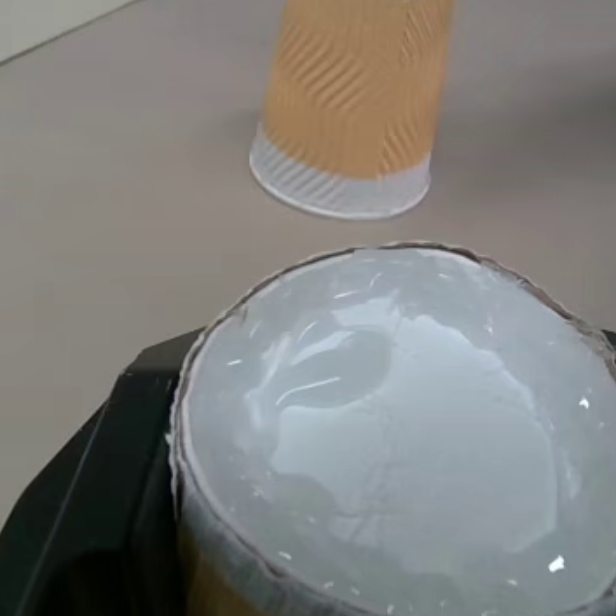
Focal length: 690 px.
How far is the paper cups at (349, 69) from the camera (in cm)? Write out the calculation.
Physical size ≈ 6.0 cm
Opposite edges: (272, 52), (443, 90)
Size in pixels = √((443 - 272)² + (90 - 52)²) = 175 px
Depth = focal length × physical size / size in pixels = 690 × 6.0 / 175 = 23.7 cm
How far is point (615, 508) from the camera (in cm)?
6.1
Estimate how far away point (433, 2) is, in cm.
21.6
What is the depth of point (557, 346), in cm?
7.1
